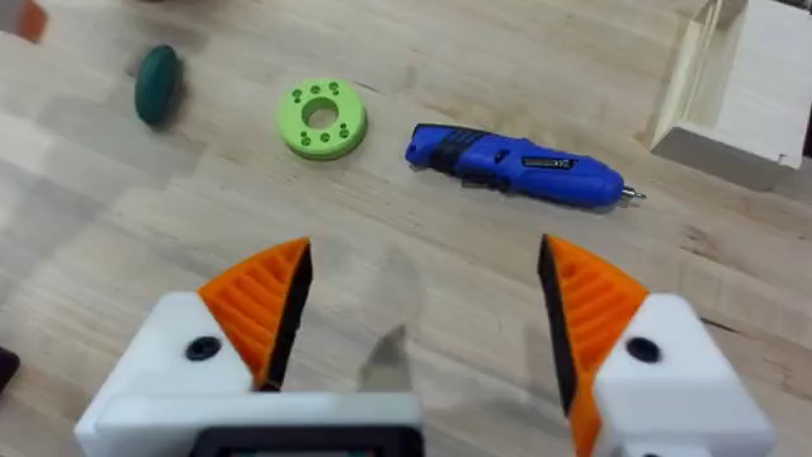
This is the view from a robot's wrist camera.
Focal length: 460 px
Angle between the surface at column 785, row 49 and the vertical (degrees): 89 degrees
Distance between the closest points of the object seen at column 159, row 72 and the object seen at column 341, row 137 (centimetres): 11 centimeters
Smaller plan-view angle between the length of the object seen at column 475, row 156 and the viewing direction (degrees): 71 degrees
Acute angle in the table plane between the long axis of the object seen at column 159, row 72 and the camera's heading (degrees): 10 degrees
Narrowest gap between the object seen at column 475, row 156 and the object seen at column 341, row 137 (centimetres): 5 centimeters
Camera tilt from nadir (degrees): 18 degrees
